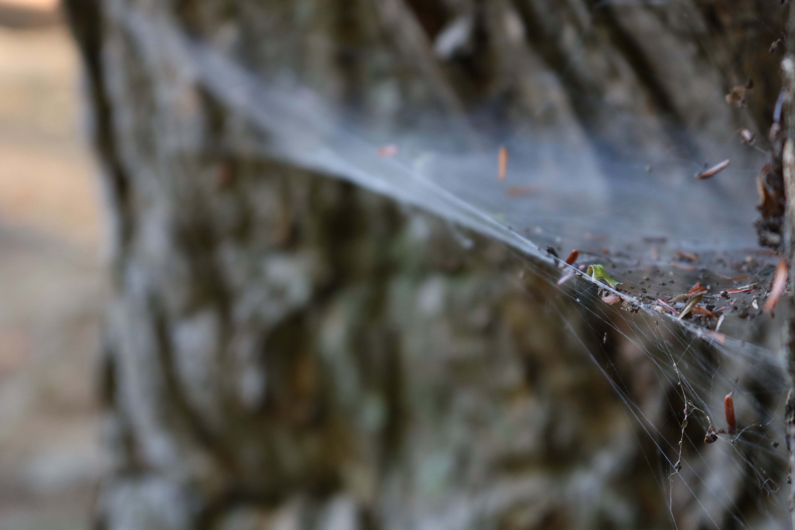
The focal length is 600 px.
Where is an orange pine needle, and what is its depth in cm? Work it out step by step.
Pixel: (777, 284)
Edges: (768, 312), (785, 260)
Size in the image = sqrt((785 - 768)^2 + (312 - 260)^2) = 55 px
True size: about 1.4 cm
Depth = focal length * true size / size in the image = 600 * 1.4 / 55 = 15.3 cm
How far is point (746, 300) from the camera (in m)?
0.17
